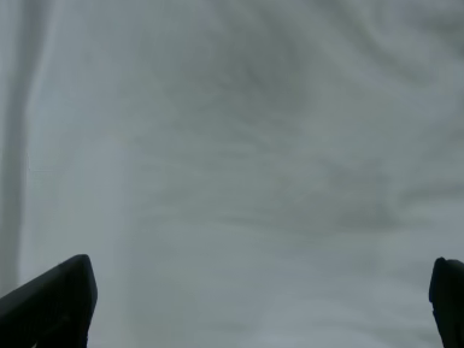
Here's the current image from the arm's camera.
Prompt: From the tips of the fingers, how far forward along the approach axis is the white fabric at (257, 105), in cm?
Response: 12.4 cm.

